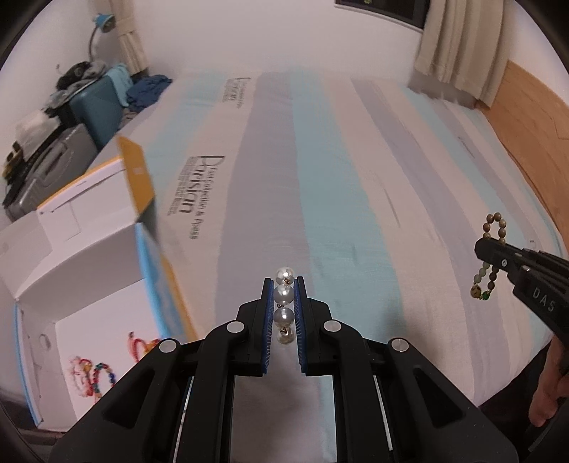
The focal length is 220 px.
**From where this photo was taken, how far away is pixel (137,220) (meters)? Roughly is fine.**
Pixel (137,220) sits about 0.24 meters away.

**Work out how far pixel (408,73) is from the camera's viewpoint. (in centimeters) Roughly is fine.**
Maybe 81 centimeters.

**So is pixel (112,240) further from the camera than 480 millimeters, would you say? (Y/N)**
N

